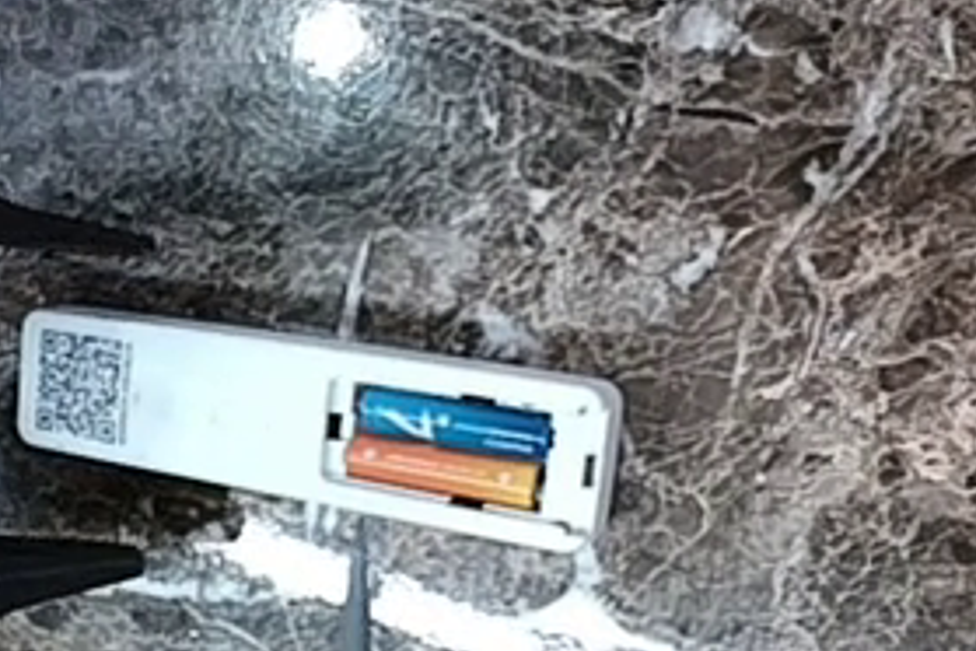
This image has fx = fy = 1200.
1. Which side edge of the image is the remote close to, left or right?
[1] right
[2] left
2
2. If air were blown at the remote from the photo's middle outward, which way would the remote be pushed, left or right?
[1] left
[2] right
1
